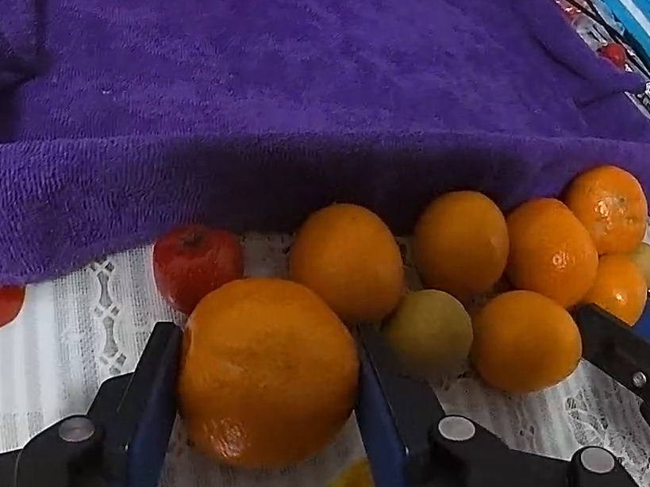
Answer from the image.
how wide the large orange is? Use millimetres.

37

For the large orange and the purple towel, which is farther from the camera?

purple towel

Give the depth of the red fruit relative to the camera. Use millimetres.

120

